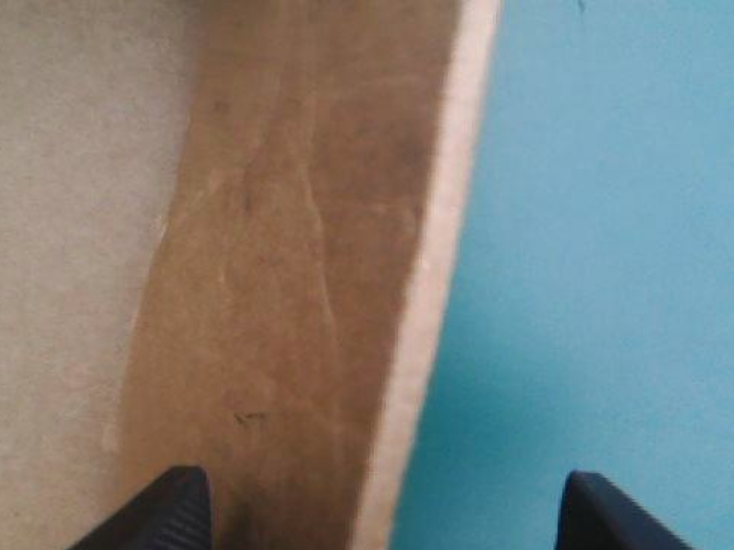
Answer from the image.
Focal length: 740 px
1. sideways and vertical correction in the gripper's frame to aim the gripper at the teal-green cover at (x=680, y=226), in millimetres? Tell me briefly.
It's 75 mm to the right and 30 mm up.
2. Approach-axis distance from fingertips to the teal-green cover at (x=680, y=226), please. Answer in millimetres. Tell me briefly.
The teal-green cover at (x=680, y=226) is 82 mm ahead.
